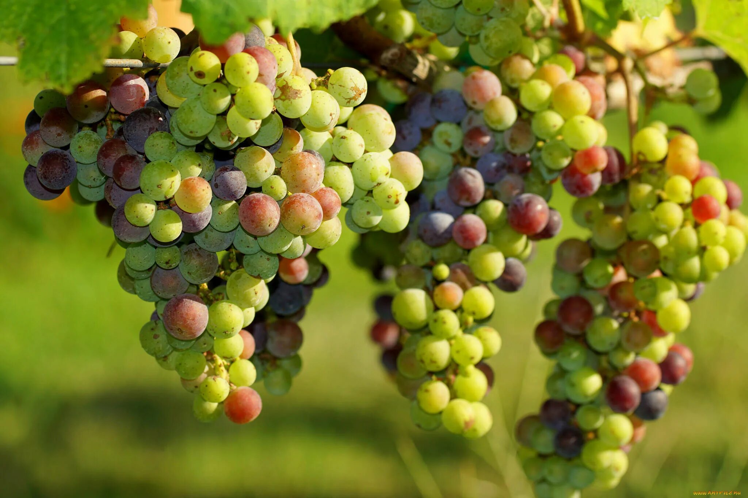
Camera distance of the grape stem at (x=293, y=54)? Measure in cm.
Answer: about 34.7 cm
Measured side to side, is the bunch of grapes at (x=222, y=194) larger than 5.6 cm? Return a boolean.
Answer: true
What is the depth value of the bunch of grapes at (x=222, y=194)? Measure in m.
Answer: about 0.338 m
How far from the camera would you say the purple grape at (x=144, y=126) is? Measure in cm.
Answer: about 33.8 cm
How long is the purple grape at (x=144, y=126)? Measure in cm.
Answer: about 1.5 cm
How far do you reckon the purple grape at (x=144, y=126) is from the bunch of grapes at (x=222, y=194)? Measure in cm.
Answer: about 3.4 cm
